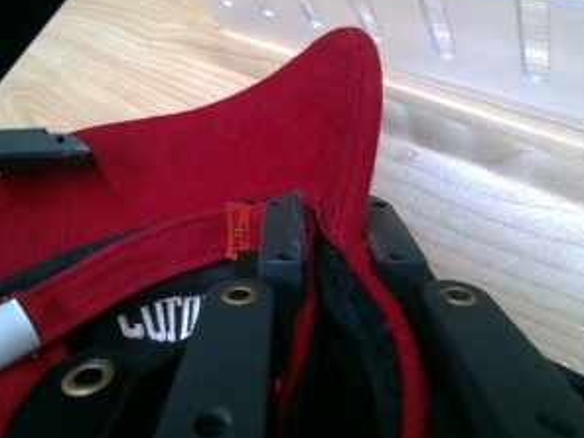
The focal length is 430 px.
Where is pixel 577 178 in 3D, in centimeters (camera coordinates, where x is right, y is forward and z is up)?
(11.6, 17.4, 1.7)

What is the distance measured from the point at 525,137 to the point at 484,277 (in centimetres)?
6.7

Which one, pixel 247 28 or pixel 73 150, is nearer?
pixel 73 150

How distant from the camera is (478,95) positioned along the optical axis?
0.654ft

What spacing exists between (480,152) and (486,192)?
0.79 inches

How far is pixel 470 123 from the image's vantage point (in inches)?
7.94

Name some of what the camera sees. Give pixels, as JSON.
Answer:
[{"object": "small orange tag", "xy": [241, 225]}]

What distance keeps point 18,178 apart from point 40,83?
0.787 ft

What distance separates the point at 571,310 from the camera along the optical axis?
158 mm

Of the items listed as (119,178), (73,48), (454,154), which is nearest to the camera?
(454,154)

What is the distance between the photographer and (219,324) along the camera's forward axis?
0.213ft

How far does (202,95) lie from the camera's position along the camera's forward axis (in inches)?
11.44

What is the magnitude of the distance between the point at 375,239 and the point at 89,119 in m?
0.320

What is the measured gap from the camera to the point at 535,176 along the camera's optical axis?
18.1 cm

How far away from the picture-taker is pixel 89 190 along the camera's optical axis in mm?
219

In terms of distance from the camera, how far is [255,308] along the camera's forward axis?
6.9 centimetres

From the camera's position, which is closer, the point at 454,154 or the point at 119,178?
the point at 454,154

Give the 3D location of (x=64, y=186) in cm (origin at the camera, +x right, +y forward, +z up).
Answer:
(-11.7, 21.6, 1.7)
